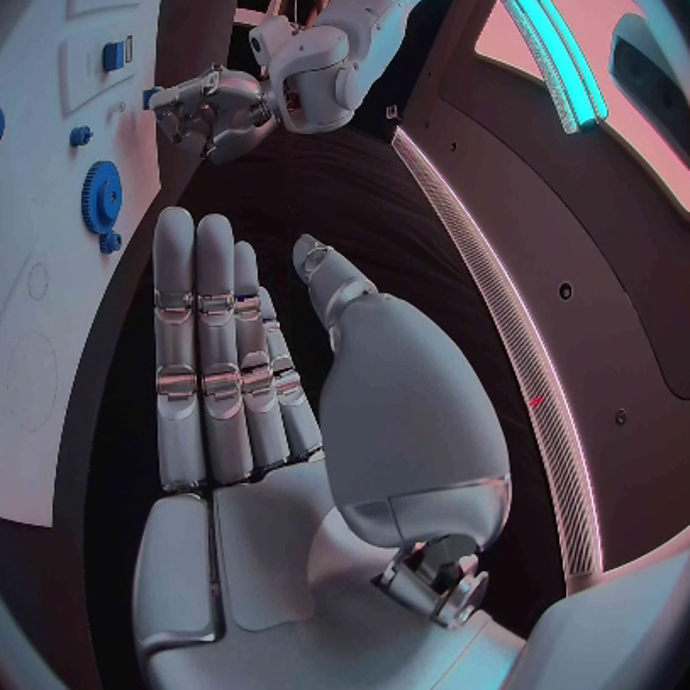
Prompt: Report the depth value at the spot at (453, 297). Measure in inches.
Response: 48.0 in

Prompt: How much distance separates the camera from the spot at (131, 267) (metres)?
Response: 0.224 m

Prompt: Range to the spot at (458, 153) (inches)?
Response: 62.5 in

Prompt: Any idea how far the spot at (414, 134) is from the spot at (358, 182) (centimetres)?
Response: 142.5 cm

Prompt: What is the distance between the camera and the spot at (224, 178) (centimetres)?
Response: 92.9 cm

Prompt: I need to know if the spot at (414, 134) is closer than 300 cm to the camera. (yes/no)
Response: yes

